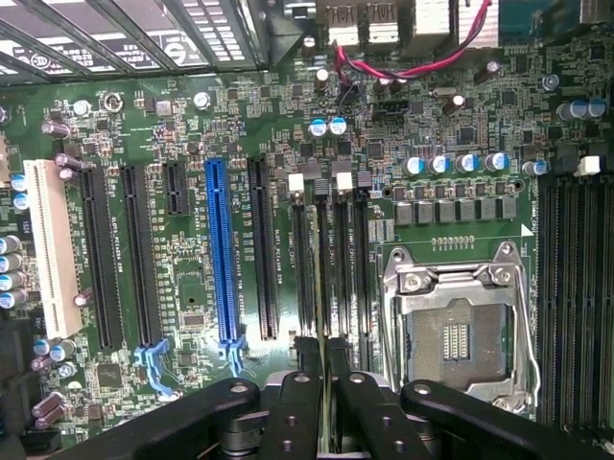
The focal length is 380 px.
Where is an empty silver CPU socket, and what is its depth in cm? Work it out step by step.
Location: (456, 334)
Edges: (380, 333), (528, 326)
Apparent size = √((528 − 380)² + (333 − 326)²) = 148 px
Actual size ≈ 7.7 cm
Depth = focal length × actual size ÷ apparent size = 380 × 7.7 ÷ 148 = 19.8 cm
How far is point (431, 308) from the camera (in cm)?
18.8
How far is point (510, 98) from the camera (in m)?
0.186
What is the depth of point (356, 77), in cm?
18.3
